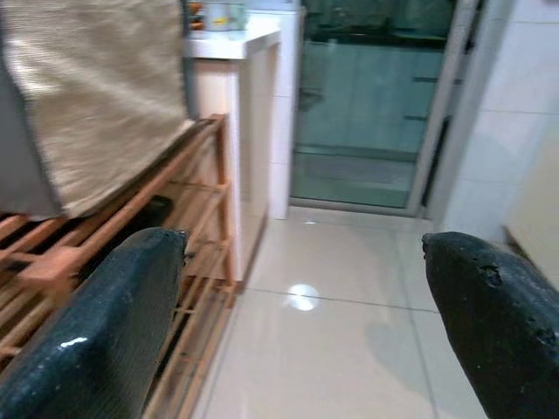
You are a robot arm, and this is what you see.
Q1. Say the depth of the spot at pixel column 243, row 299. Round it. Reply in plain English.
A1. The spot at pixel column 243, row 299 sits 1.12 metres from the camera.

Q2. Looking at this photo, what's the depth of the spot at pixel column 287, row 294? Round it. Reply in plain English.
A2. From the viewpoint of this photo, the spot at pixel column 287, row 294 is 1.15 metres away.

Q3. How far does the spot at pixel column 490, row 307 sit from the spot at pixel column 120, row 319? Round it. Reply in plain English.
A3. The actual distance between the spot at pixel column 120, row 319 and the spot at pixel column 490, row 307 is close to 0.07 metres.

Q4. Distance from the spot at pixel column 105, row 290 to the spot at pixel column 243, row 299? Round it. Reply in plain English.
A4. Taking depth into account, the spot at pixel column 243, row 299 and the spot at pixel column 105, row 290 are 1.10 metres apart.

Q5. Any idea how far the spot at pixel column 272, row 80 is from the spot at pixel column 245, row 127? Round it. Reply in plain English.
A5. The spot at pixel column 272, row 80 and the spot at pixel column 245, row 127 are 0.32 metres apart.

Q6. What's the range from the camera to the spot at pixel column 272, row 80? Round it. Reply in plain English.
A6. Along the camera's viewing axis, the spot at pixel column 272, row 80 is 1.17 metres out.

